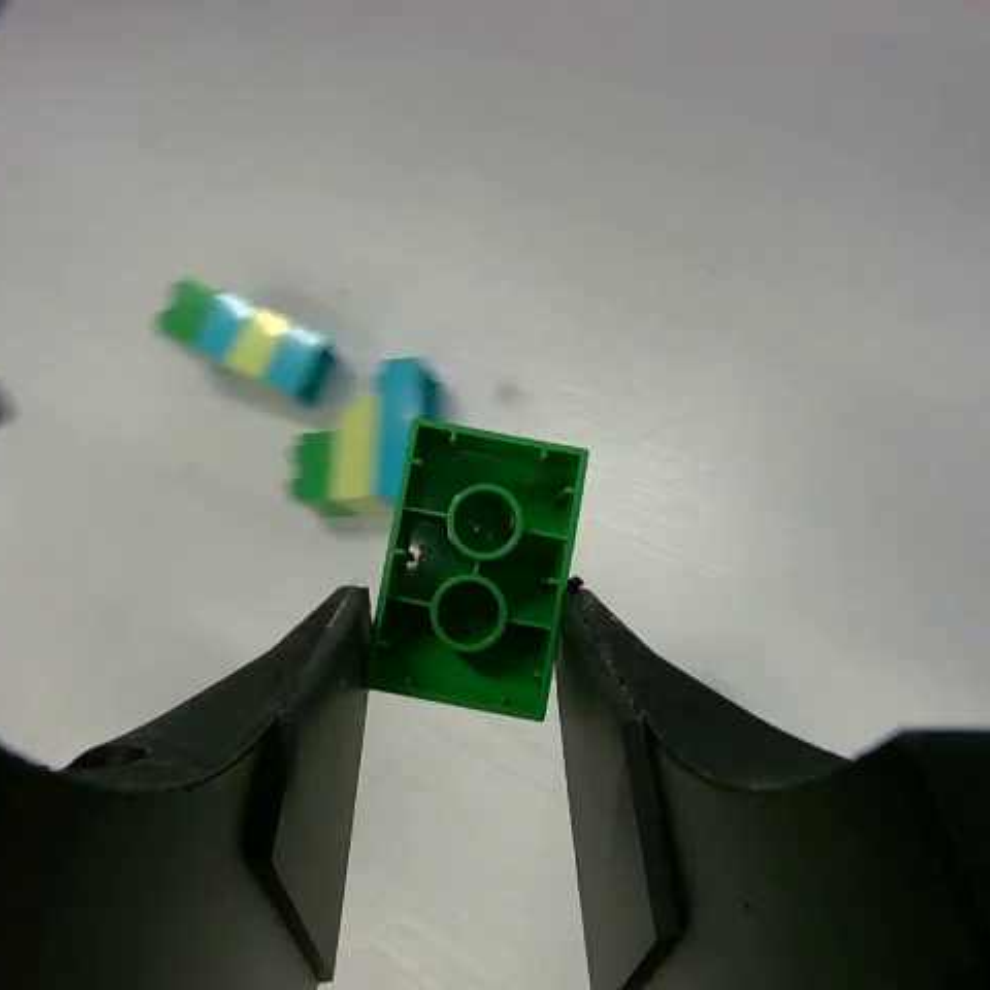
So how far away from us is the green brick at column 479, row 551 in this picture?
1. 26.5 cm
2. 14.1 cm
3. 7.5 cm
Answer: 2
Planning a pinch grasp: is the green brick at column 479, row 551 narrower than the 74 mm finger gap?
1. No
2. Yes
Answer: 2
